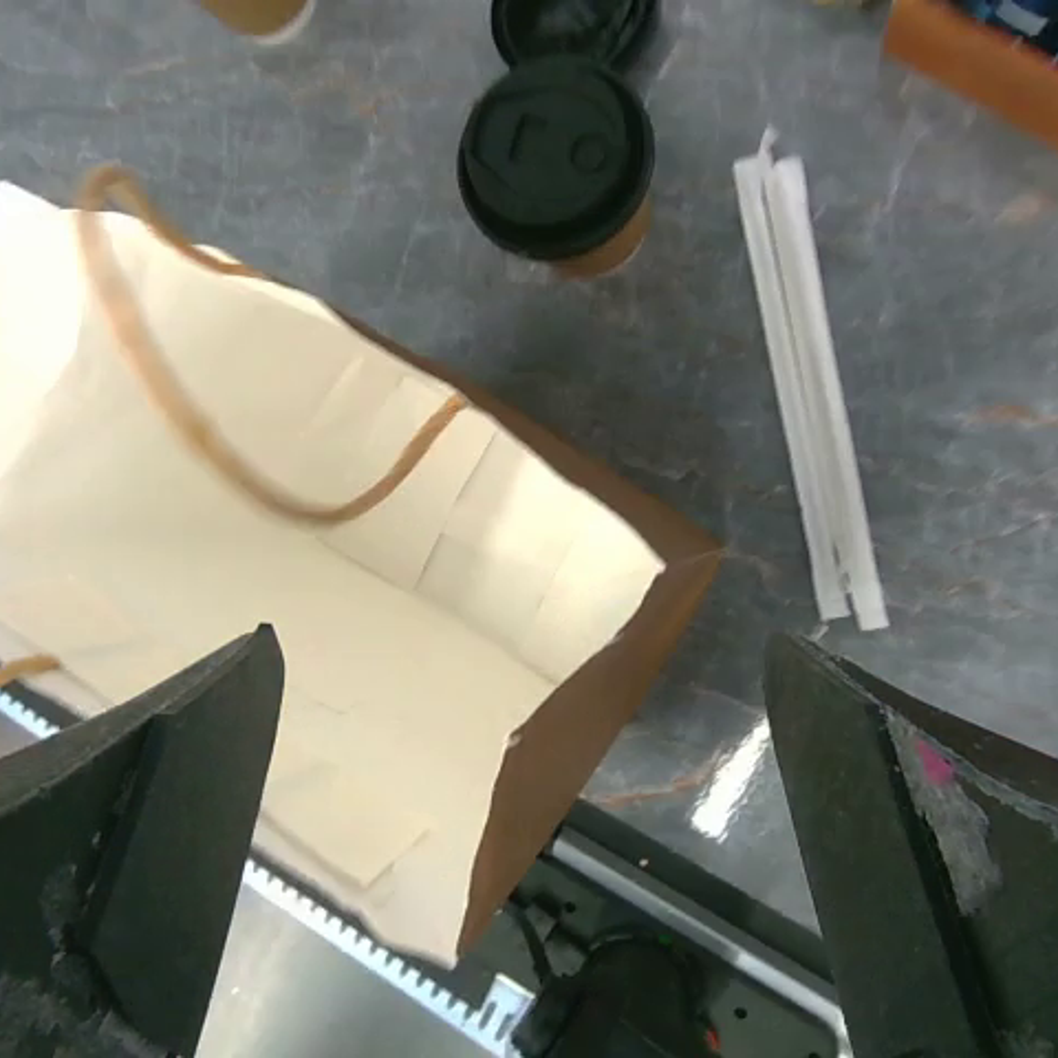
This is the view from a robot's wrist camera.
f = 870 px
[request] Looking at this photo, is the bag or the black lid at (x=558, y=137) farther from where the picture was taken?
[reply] the bag
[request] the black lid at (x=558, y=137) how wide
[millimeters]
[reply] 84 millimeters
